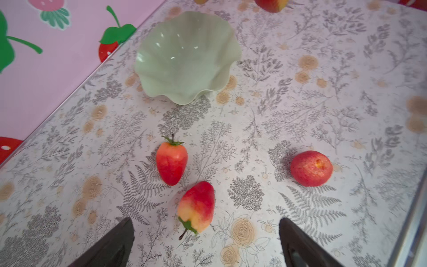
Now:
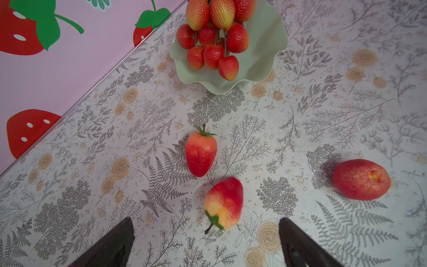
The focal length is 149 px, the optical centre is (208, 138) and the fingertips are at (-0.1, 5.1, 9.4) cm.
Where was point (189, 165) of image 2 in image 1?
[161, 175]
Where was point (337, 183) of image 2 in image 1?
[294, 174]
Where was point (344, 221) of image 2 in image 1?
[303, 207]
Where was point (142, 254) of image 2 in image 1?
out of view
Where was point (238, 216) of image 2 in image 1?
[211, 217]
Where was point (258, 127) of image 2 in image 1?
[224, 131]
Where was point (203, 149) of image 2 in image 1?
[173, 158]
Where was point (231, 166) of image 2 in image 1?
[203, 170]
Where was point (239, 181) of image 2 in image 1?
[210, 184]
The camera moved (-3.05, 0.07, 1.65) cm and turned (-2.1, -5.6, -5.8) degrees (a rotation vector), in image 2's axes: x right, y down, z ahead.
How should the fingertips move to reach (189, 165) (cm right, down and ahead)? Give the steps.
Same point in image 1: (161, 175)
Lens distortion: small
With the camera's turn undone = (161, 175) rotated by (2.1, 5.6, 5.8) degrees = (174, 164)
Disparity in x = 174 - 189 = -15 px
Pixels from centre = 174 - 208 = -34 px
Depth = (focal length · move right - pixels from centre · move ahead) / disparity = (149 · (-3.05) - (-34) · 1.65) / (-15) = (-454.45 - (-56.1)) / (-15) = -398.35 / (-15) = 26.6 cm
Right of the camera ≈ -3.5 cm
Down from the camera ≈ 4.5 cm
From the fingertips = (right, down, depth) - fingertips = (-3.5, 4.5, 26.6) - (-0.1, 5.1, 9.4) = (-3.4, -0.6, 17.2) cm
Would closing now pinch that exact spot? no
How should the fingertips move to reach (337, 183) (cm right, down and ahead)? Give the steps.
Same point in image 1: (294, 174)
Lens distortion: small
With the camera's turn undone = (294, 174) rotated by (2.1, 5.6, 5.8) degrees = (310, 180)
Disparity in x = 310 - 337 = -27 px
Pixels from centre = 310 - 208 = 102 px
Depth = (focal length · move right - pixels from centre · move ahead) / disparity = (149 · (-3.05) - 102 · 1.65) / (-27) = (-454.45 - 168.3) / (-27) = -622.75 / (-27) = 23.1 cm
Right of the camera ≈ 20.0 cm
Down from the camera ≈ 6.5 cm
From the fingertips = (right, down, depth) - fingertips = (20.0, 6.5, 23.1) - (-0.1, 5.1, 9.4) = (20.1, 1.4, 13.7) cm
Would closing now pinch that exact spot? no
